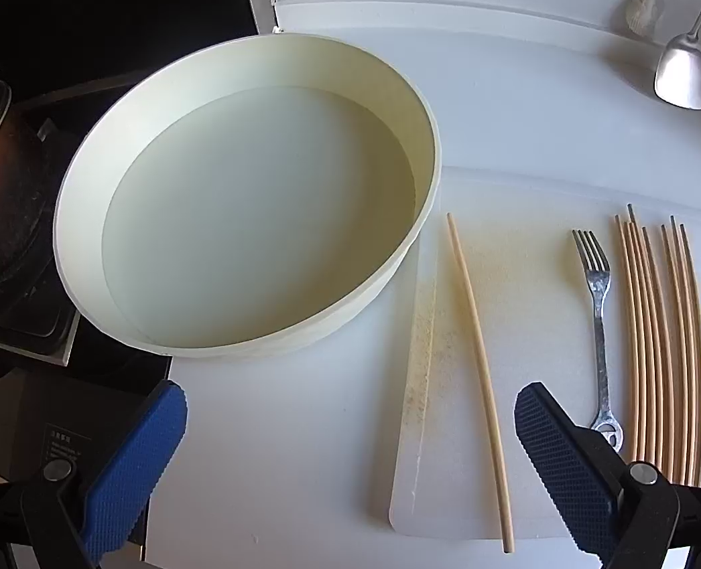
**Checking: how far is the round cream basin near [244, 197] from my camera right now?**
0.305m.

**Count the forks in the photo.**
One fork

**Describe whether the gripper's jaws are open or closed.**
The gripper's jaws are open.

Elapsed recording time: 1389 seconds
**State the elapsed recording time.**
1389 seconds

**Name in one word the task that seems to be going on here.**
Sorting

